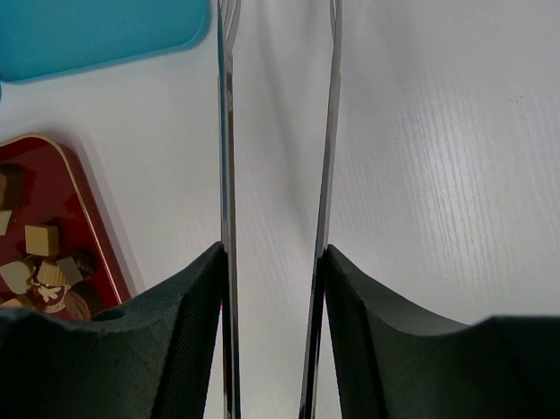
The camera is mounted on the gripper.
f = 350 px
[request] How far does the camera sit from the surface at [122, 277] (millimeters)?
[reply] 294
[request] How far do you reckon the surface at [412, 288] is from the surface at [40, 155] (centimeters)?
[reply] 30.9
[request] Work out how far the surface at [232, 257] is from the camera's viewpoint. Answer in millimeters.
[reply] 273
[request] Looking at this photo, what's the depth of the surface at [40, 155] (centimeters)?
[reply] 28.4
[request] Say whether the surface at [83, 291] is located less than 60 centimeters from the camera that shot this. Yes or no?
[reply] yes
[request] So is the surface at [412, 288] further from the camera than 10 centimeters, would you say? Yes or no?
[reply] yes
